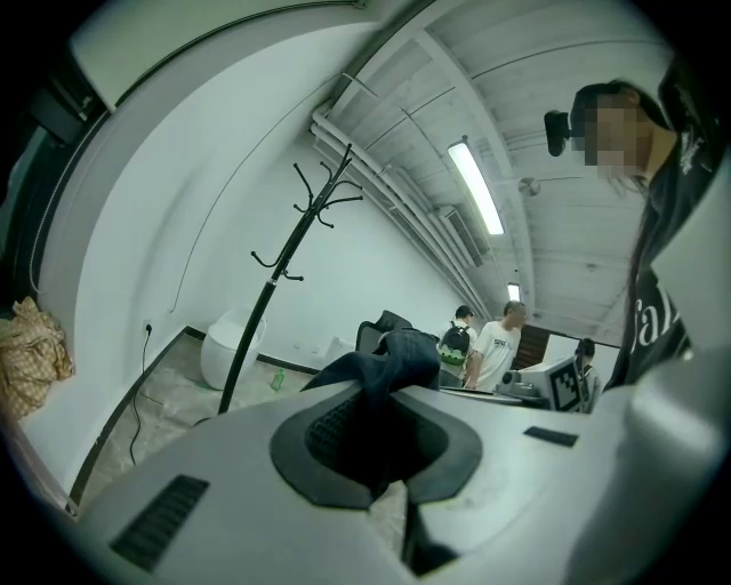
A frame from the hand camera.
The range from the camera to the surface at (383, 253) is 248.0 centimeters.
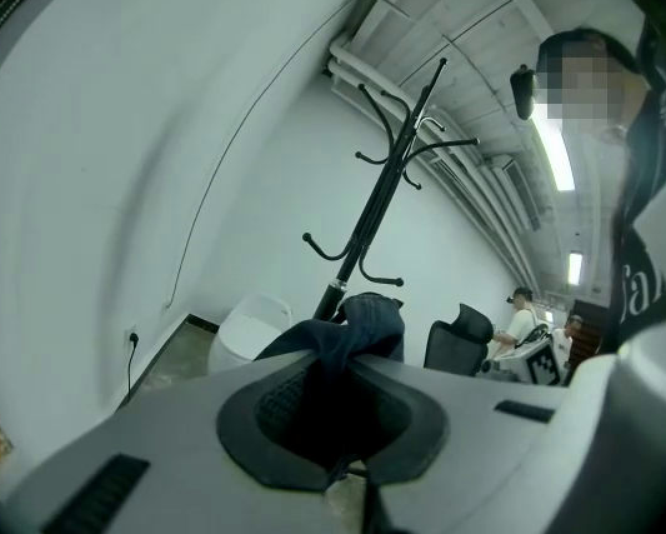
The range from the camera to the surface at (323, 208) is 160.3 centimeters.
